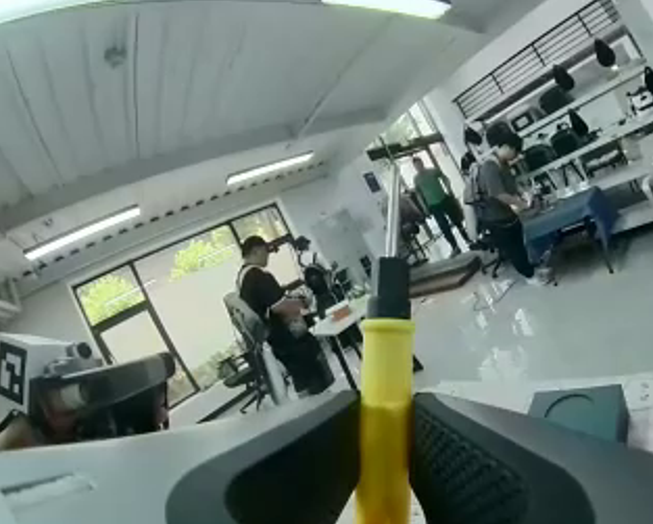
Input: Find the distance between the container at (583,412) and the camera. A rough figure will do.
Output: It's roughly 0.3 m from the lens.
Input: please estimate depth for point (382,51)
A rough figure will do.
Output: It's about 2.8 m away.
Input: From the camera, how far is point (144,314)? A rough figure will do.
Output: Estimated at 4.8 m.
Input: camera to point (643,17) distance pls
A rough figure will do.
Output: The depth is 1.4 m.
